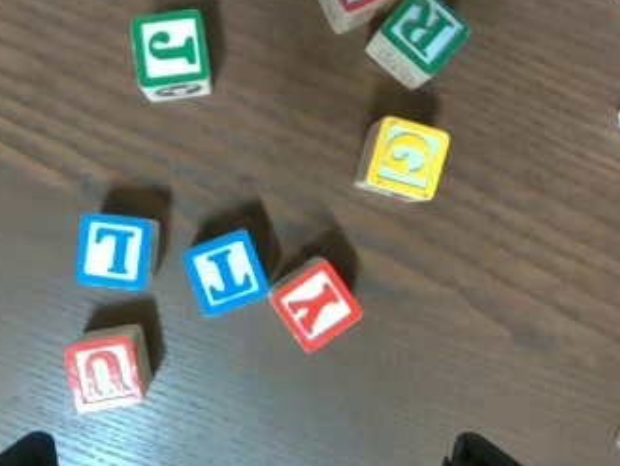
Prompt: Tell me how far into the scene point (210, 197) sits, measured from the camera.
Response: 289mm

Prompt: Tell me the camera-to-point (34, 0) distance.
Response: 278mm

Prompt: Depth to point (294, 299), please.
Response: 264mm

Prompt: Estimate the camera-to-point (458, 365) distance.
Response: 305mm

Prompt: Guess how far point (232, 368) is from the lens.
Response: 292mm

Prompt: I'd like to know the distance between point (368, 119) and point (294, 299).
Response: 94mm

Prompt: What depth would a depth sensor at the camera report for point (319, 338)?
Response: 266mm

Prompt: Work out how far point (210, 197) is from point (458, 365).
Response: 145mm

